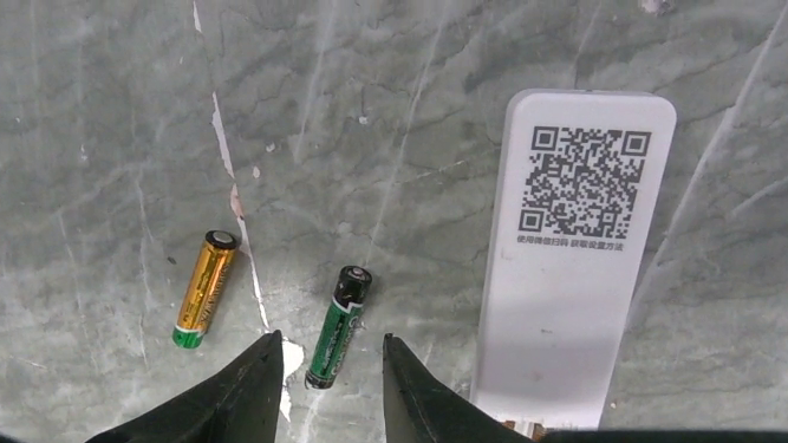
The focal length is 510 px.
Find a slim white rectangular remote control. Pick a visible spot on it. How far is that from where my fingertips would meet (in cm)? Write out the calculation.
Where the fingertips would meet: pixel (330, 345), depth ≈ 14.9 cm
Slim white rectangular remote control: pixel (586, 141), depth ≈ 11.6 cm
Forward = object depth − fingertip depth = 11.6 − 14.9 = -3.3 cm
Right of the fingertips ≈ 5.9 cm
Down from the fingertips ≈ -5.0 cm
Distance = √(forward² + right² + down²) = √((-3.3)² + 5.9² + (-5.0)²) = 8.4 cm
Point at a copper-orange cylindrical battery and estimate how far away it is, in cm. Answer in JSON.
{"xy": [221, 242], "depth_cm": 15.9}
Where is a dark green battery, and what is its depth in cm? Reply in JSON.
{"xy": [353, 278], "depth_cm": 15.5}
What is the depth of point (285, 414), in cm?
19.1
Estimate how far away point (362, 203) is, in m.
0.153
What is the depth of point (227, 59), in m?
0.144
